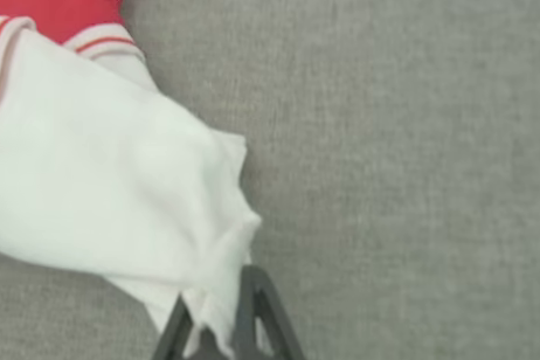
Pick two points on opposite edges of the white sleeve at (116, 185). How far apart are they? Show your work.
True size ≈ 5.0 cm
Edges: (76, 271), (159, 94)
Size in pixels = √((159 − 76)² + (271 − 94)²) = 195 px
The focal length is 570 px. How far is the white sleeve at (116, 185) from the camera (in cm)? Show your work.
Distance = focal length × true size / size in pixels = 570 × 5.0 / 195 = 14.6 cm
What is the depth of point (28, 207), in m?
0.145
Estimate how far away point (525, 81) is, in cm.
17.0
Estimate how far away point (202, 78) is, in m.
0.192
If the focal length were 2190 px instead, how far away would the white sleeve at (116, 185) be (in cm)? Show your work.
Distance = focal length × true size / size in pixels = 2190 × 5.0 / 195 = 56.2 cm
